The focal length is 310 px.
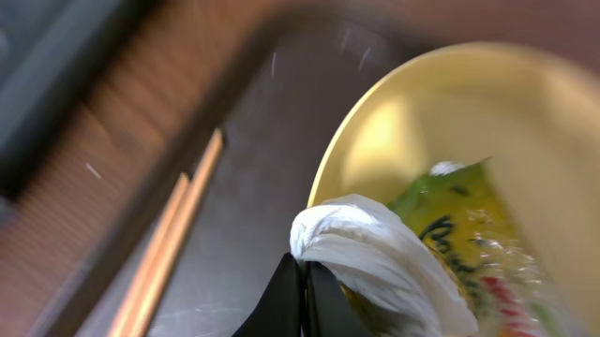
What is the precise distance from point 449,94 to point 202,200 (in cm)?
14.1

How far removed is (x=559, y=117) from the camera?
0.154 m

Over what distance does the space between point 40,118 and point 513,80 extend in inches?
9.72

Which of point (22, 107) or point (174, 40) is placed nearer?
point (22, 107)

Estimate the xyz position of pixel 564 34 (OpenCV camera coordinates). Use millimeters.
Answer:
(159, -79, 179)

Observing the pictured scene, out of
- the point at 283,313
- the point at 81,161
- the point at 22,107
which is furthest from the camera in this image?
the point at 81,161

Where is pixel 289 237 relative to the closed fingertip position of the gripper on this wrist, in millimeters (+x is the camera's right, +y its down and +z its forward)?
(-4, 1, 60)

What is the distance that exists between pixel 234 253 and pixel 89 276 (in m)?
0.076

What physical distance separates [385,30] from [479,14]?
0.197ft

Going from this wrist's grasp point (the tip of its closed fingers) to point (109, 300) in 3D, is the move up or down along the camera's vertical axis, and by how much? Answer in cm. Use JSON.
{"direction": "down", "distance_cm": 3.2}

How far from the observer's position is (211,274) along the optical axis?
0.498ft

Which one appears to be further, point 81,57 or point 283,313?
point 81,57

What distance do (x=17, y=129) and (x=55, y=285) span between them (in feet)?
0.264

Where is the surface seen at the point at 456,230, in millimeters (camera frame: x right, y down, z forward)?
(76, 30, 144)

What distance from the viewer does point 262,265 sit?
0.152 metres

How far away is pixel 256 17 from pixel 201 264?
5.76 inches

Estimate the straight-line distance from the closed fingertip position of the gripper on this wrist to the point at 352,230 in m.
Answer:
0.023

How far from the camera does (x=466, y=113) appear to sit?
6.29 inches

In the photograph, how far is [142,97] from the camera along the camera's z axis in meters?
0.175

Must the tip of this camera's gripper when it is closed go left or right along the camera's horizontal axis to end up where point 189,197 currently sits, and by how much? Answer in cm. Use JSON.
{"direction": "left", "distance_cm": 5.6}

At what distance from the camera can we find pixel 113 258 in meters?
0.155

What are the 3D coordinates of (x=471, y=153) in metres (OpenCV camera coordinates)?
(0.092, -0.007, 0.160)

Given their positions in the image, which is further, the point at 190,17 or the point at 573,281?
the point at 190,17

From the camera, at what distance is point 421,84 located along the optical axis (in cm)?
15.6

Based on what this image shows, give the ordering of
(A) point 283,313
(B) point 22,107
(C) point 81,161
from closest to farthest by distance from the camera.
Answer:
(A) point 283,313 → (B) point 22,107 → (C) point 81,161

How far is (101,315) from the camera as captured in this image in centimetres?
14.9

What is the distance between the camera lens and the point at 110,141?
0.558ft
